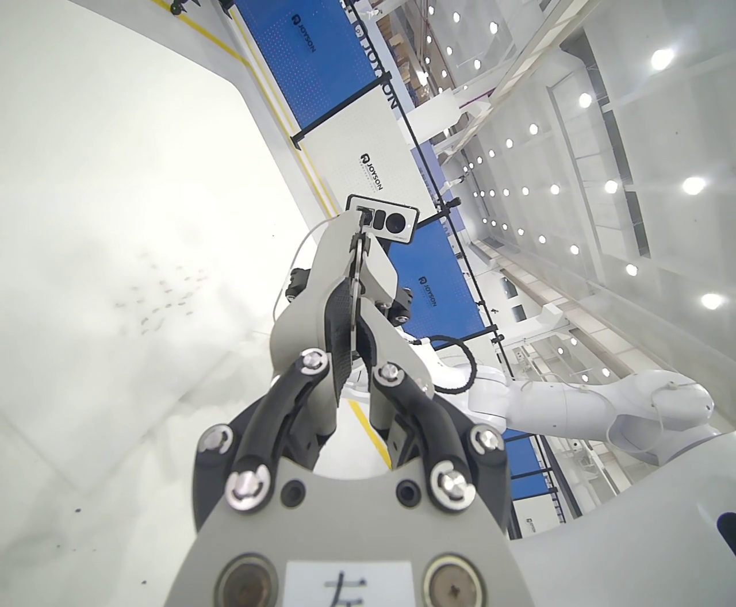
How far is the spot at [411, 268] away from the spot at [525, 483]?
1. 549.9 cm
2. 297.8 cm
2
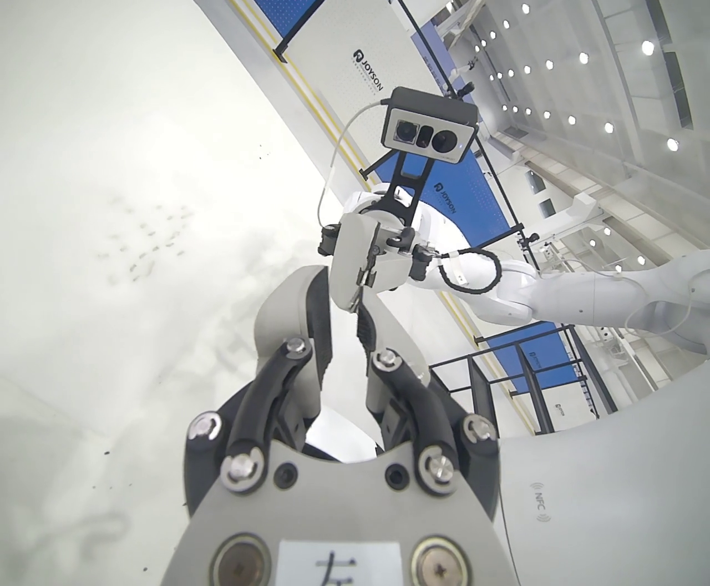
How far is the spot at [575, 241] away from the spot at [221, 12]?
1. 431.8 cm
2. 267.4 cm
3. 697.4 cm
3
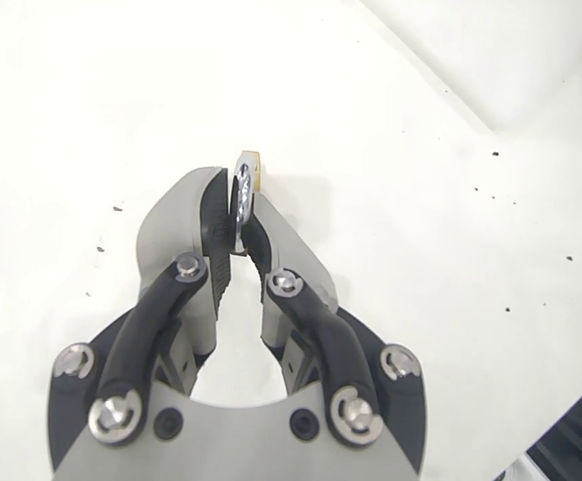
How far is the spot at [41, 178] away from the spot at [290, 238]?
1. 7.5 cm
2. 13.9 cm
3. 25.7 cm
2
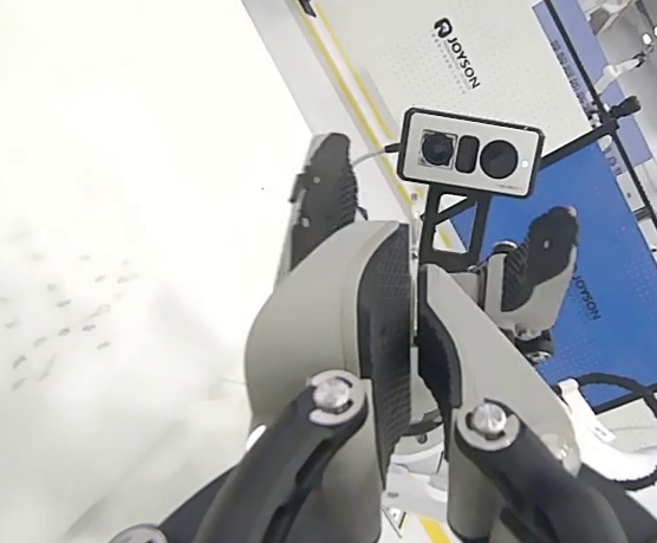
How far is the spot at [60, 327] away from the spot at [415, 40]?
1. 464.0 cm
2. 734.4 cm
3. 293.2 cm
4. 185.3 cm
3
